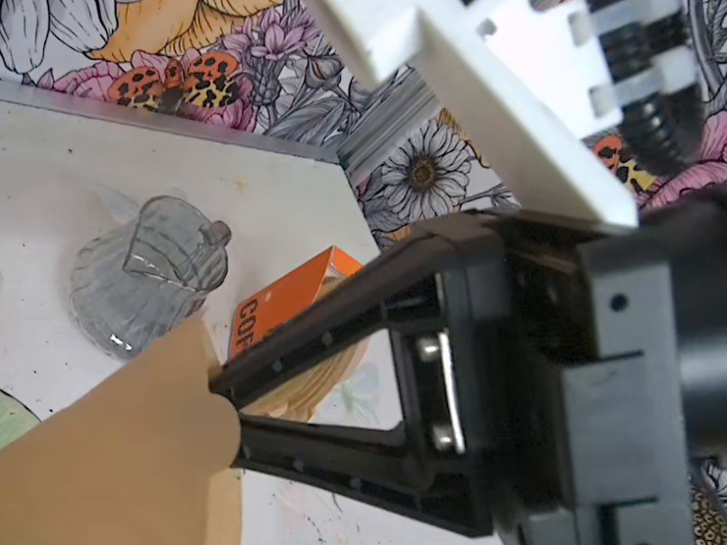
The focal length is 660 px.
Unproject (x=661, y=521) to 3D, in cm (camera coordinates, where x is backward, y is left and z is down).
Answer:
(-13.8, -5.3, 4.4)

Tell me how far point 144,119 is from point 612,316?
62.5 centimetres

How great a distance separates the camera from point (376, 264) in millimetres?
170

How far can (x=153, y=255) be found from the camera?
44.1 centimetres

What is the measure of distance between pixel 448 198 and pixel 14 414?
0.722m

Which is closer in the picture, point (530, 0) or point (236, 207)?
point (530, 0)

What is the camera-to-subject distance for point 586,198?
156 mm

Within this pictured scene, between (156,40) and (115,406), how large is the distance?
0.525 m

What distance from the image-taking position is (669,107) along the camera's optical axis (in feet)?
0.579

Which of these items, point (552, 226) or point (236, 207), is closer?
point (552, 226)

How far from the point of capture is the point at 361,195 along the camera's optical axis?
96.5cm

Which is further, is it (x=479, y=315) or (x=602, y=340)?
(x=479, y=315)

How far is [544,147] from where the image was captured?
6.12 inches

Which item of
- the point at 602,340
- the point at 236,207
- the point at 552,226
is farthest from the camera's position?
the point at 236,207

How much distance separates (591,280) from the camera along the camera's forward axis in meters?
0.132

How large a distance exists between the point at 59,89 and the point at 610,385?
0.611 meters

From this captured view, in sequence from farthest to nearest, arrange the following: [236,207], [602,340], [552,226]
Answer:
[236,207]
[552,226]
[602,340]

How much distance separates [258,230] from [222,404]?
53.9 centimetres

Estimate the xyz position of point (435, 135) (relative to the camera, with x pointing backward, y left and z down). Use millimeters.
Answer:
(-905, -75, -156)

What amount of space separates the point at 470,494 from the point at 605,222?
2.49 inches

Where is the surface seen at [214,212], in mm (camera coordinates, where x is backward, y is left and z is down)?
(-660, 154, -56)

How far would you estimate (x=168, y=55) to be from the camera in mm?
648

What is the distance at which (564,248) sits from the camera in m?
0.145
